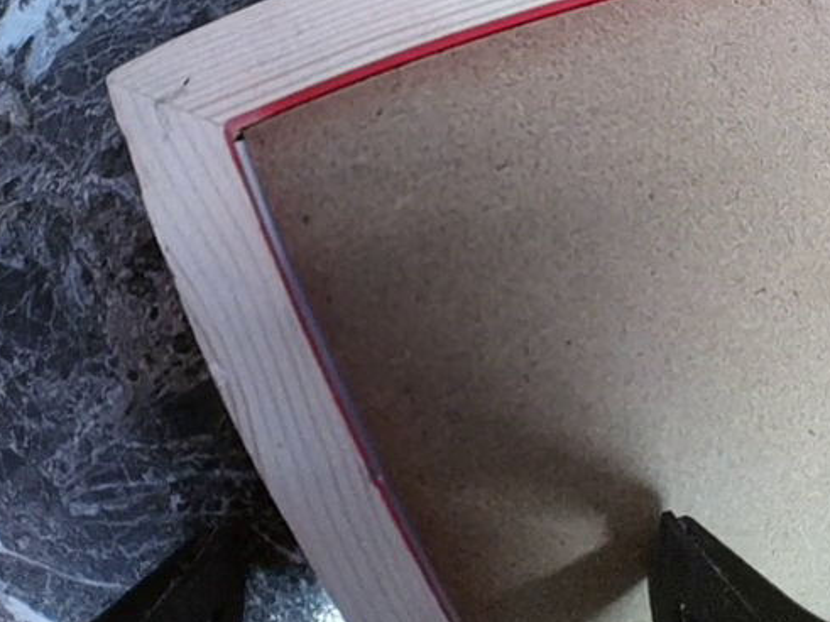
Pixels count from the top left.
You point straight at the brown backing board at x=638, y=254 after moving 3.3 cm right and 4.7 cm up.
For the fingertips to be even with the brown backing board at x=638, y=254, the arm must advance 2.7 cm.
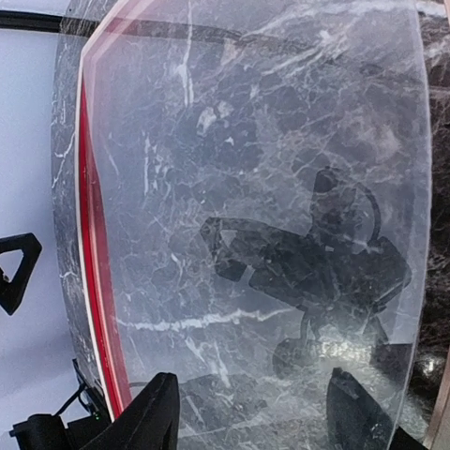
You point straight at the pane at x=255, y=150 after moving 0.1 cm right and 5.9 cm up.
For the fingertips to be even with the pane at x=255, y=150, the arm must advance 7.0 cm.
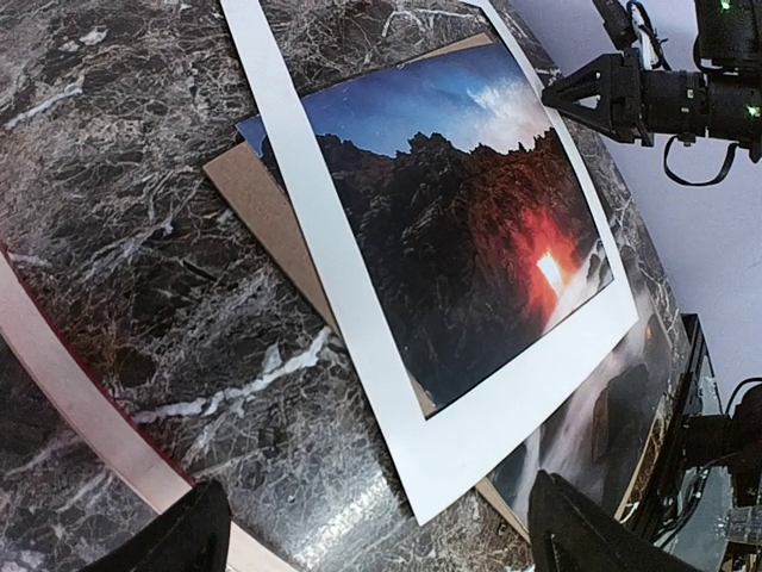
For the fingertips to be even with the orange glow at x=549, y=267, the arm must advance 20.1 cm.
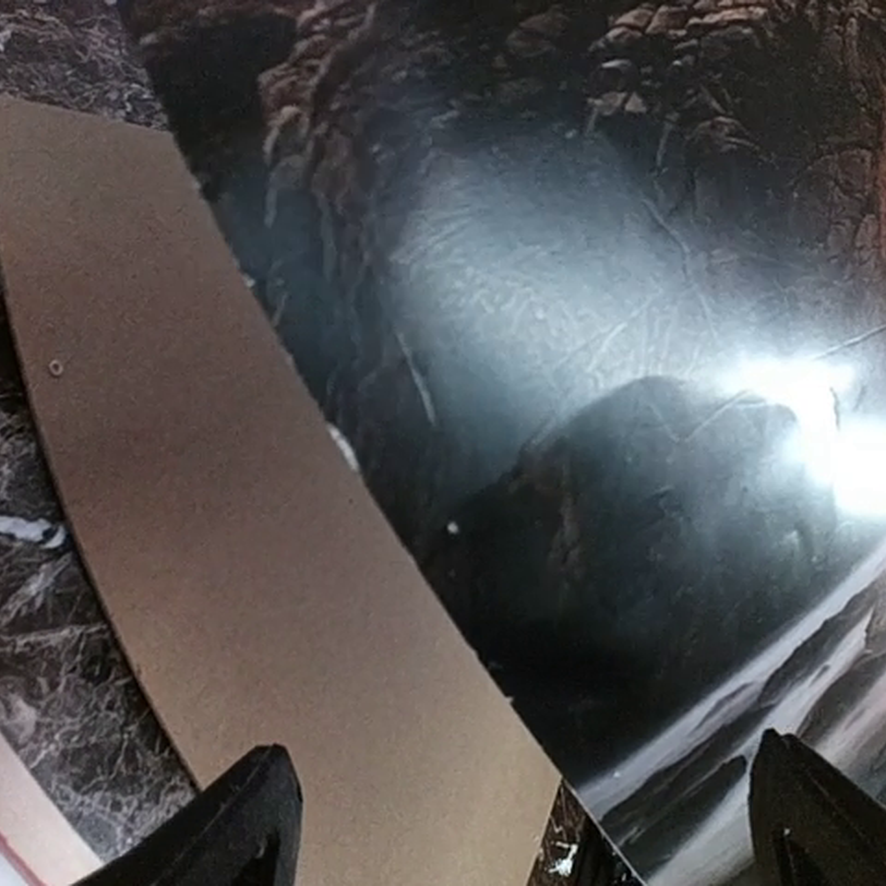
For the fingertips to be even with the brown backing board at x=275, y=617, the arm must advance 10.1 cm.
